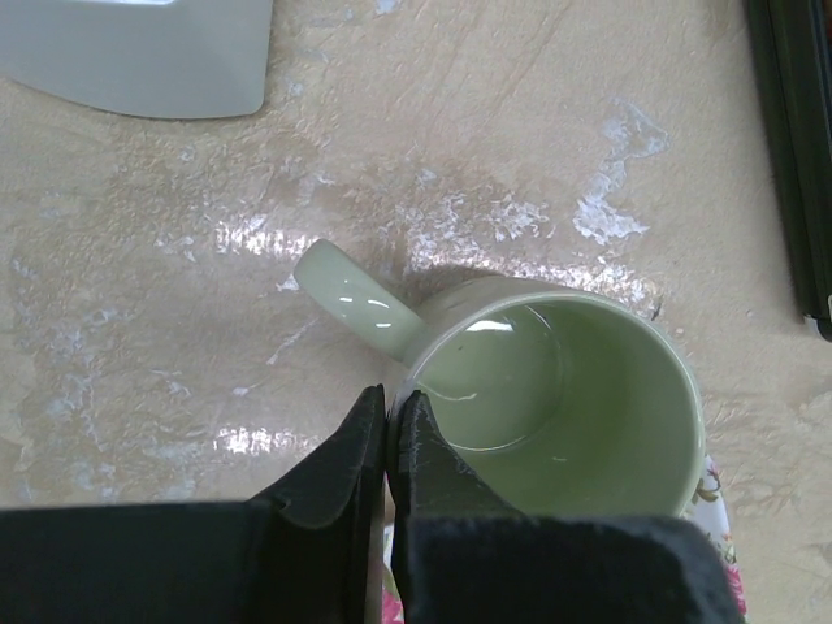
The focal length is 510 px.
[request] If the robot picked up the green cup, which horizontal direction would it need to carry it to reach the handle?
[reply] left
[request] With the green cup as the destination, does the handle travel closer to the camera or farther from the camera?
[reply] farther
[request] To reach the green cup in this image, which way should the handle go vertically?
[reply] down
